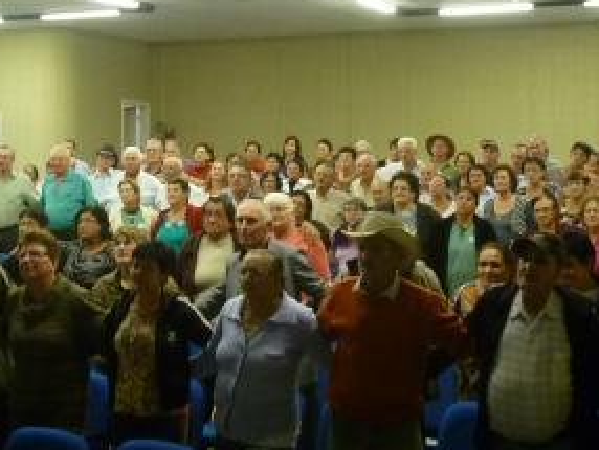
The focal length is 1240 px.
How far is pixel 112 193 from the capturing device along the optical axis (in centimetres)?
1010

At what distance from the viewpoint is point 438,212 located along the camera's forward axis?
7704 mm

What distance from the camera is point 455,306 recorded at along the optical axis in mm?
5996

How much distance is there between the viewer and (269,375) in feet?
14.5

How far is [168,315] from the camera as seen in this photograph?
189 inches

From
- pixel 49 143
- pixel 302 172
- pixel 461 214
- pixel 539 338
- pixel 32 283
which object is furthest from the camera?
pixel 49 143

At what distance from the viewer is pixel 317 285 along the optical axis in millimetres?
5462

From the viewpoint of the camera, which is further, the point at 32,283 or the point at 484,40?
the point at 484,40

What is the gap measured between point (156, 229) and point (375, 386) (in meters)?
3.07

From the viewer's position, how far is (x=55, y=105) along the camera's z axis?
15.6 meters

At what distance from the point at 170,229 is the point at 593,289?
9.38 ft

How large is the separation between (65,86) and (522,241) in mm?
12370

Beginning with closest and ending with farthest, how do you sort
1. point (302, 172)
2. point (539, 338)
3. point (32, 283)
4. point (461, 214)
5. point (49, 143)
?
point (539, 338), point (32, 283), point (461, 214), point (302, 172), point (49, 143)

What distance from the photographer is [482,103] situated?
53.4 ft

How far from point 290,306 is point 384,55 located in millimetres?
12569

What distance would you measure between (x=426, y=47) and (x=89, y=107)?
14.9 feet

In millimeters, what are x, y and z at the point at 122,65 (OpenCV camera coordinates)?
(-2481, -2233, 17167)

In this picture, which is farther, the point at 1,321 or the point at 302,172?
the point at 302,172

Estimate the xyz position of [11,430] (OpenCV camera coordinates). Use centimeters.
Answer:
(-119, 85, 508)

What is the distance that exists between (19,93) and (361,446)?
12.2 m

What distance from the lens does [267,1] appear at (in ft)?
44.4

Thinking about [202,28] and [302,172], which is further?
[202,28]

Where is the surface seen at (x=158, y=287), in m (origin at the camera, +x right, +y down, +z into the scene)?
(-0.55, 0.24, 4.82)
